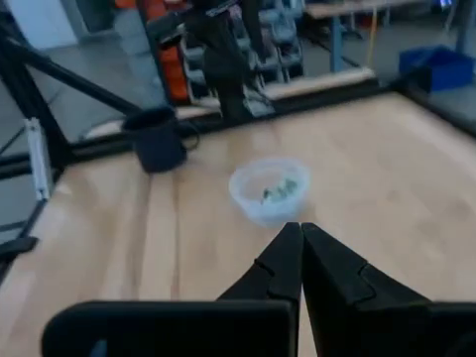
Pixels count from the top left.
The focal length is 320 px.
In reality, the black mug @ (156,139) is 3.1 in wide.
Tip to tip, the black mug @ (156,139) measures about 4.6 in.
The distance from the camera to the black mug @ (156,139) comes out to 21.0 in.
